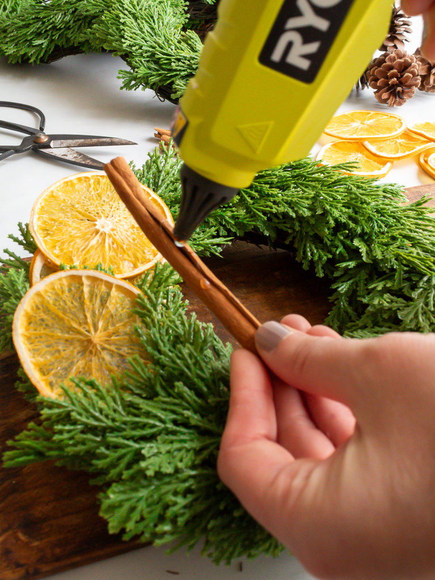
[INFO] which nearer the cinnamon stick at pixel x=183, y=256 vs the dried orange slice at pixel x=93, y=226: cinnamon stick
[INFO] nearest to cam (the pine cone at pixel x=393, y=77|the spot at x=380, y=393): spot at x=380, y=393
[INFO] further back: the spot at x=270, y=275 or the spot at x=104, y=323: spot at x=270, y=275
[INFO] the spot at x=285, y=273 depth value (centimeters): 34
